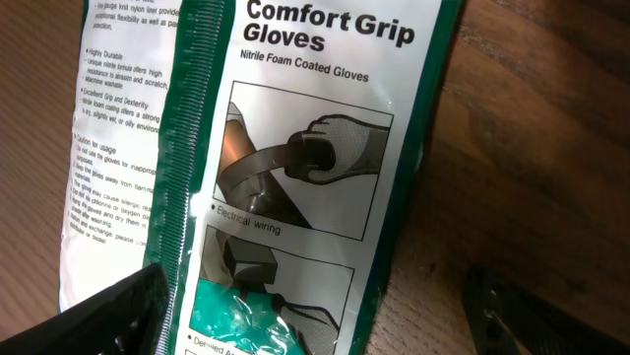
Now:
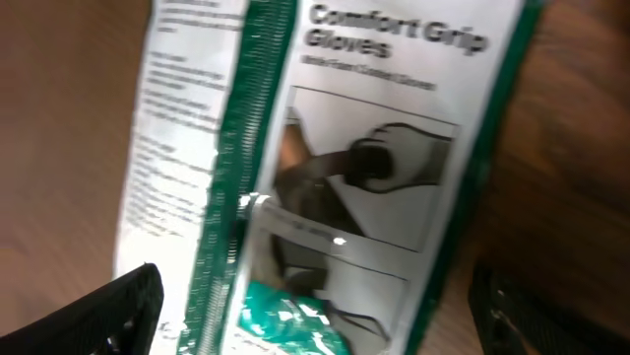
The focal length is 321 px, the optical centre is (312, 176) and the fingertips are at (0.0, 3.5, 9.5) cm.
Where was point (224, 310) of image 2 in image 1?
[176, 313]
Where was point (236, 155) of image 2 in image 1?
[179, 153]
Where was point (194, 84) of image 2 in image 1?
[133, 82]
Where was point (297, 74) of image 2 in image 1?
[237, 69]
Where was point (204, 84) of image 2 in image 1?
[143, 81]
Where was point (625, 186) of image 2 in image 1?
[544, 168]
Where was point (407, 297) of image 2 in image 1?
[352, 285]
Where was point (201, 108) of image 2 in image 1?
[141, 107]
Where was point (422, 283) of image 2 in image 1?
[369, 271]
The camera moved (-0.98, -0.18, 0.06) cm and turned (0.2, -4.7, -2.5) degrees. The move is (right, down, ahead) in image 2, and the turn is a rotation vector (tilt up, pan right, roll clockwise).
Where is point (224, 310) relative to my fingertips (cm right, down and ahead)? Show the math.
In image 1: (176, 313)
Lens distortion: small
With the camera's turn undone = (176, 313) rotated by (-0.2, 4.7, 2.5) degrees = (200, 305)
Shift in x = 200 - 224 = -24 px
Pixels from centre = 200 - 312 = -112 px
Depth = (focal length * move right - pixels from centre * move ahead) / shift = (321 * (-0.98) - (-112) * 0.06) / (-24) = (-314.58 - (-6.72)) / (-24) = -307.86 / (-24) = 12.8 cm
Right of the camera = (x - centre x) * depth / focal length = (224 - 312) * 12.8 / 321 = -3.5 cm
Down from the camera = (y - centre y) * depth / focal length = (310 - 176) * 12.8 / 321 = 5.3 cm
From the fingertips = (right, down, depth) - fingertips = (-3.5, 5.3, 12.8) - (0.0, 3.5, 9.5) = (-3.5, 1.8, 3.3) cm
Between the fingers? no
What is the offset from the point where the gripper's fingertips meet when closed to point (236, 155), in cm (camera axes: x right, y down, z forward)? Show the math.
In image 1: (179, 153)
Lens distortion: small
With the camera's turn undone = (179, 153) rotated by (-0.2, 4.7, 2.5) degrees = (210, 150)
Shift in x = 210 - 236 = -26 px
Pixels from centre = 210 - 312 = -102 px
Depth = (focal length * move right - pixels from centre * move ahead) / shift = (321 * (-0.98) - (-102) * 0.06) / (-26) = (-314.58 - (-6.12)) / (-26) = -308.46 / (-26) = 11.9 cm
Right of the camera = (x - centre x) * depth / focal length = (236 - 312) * 11.9 / 321 = -2.8 cm
Down from the camera = (y - centre y) * depth / focal length = (155 - 176) * 11.9 / 321 = -0.8 cm
From the fingertips = (right, down, depth) - fingertips = (-2.8, -0.8, 11.9) - (0.0, 3.5, 9.5) = (-2.8, -4.3, 2.4) cm
Between the fingers? no
